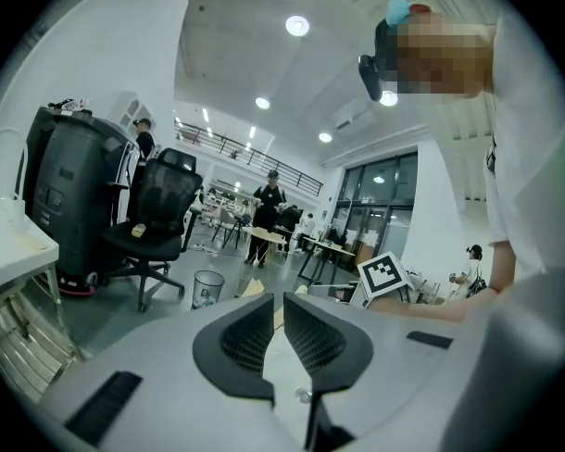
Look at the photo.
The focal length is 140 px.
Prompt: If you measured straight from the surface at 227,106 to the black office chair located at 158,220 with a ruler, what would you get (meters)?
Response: 6.30 metres

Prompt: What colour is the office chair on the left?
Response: The office chair is black.

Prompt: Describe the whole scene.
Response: A gripper with two dark, ridged fingers points into a large, bright room with white walls and round ceiling lights. An office chair and a bin stand on the left, while a person in a white top is close by on the right, near a block with a black and white square marker. Several other people and some tables are farther back, below a railed upper level.

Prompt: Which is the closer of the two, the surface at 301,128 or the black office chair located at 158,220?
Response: the black office chair located at 158,220

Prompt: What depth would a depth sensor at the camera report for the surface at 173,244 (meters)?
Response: 0.84 metres

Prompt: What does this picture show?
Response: It shows a wide-angle view from a gripper in a busy, open workspace with people, tables, an office chair and a person close by on the right.

